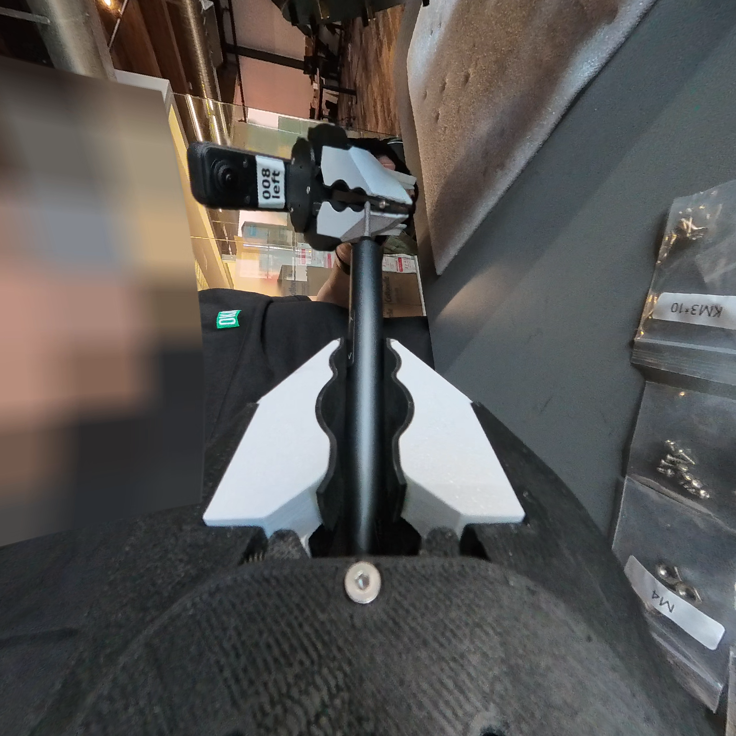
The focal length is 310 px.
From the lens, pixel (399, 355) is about 11.9 cm away.
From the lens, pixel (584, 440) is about 15.3 cm away.
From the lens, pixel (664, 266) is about 12.0 cm away.
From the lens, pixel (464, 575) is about 5.1 cm away.
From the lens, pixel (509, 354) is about 20.6 cm away.
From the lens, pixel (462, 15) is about 26.0 cm away.
